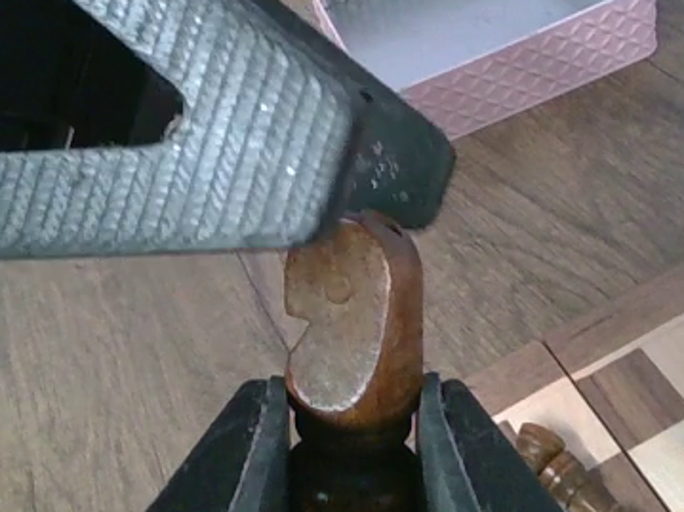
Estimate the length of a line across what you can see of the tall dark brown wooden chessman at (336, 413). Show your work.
Real size ≈ 1.4 cm
Opposite edges: (294, 413), (414, 413)
Apparent size = 414 − 294 = 120 px
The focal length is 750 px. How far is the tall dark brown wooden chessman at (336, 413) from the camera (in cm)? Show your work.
Distance = focal length × real size / apparent size = 750 × 1.4 / 120 = 8.8 cm
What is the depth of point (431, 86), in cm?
39.4
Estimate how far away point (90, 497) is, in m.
0.336
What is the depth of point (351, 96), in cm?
6.6
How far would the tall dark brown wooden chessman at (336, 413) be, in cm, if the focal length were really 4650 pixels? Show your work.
Distance = focal length × real size / apparent size = 4650 × 1.4 / 120 = 54.2 cm
